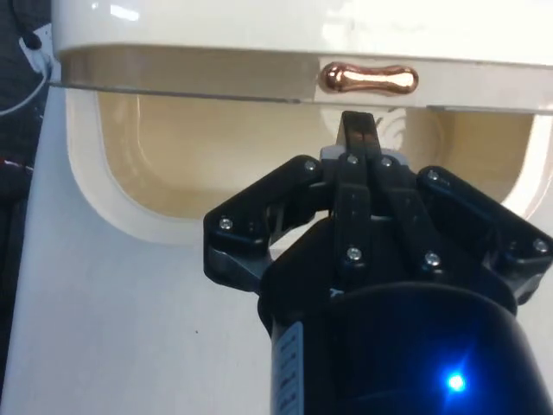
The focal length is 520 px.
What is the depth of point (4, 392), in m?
0.550
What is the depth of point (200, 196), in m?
0.506
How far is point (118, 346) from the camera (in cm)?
54.7
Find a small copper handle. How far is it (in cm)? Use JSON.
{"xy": [340, 77], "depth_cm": 24.9}
